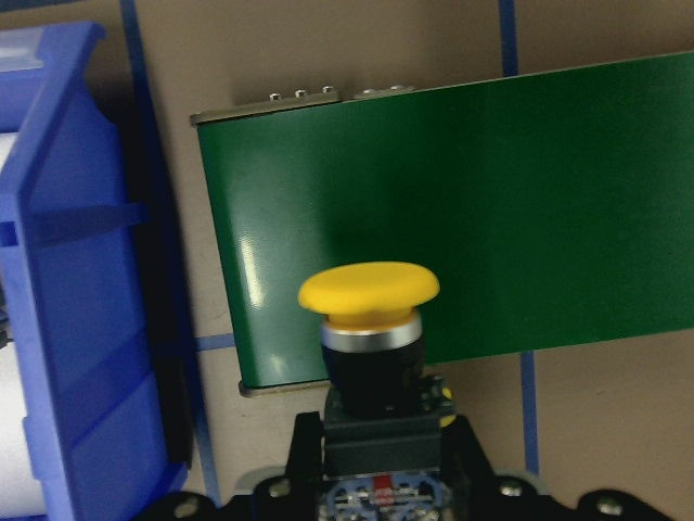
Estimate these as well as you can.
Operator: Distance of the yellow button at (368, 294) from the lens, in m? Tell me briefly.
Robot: Looking through the camera, the yellow button at (368, 294) is about 0.141 m away.
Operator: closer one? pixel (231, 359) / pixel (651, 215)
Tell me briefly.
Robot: Between pixel (651, 215) and pixel (231, 359), the nearer to the camera turns out to be pixel (651, 215).
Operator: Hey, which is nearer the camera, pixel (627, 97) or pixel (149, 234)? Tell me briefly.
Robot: Checking pixel (627, 97) against pixel (149, 234), the one with less depth is pixel (627, 97).
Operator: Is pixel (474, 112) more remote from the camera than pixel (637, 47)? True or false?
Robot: False.
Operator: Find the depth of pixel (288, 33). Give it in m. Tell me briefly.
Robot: The camera is separated from pixel (288, 33) by 0.319 m.
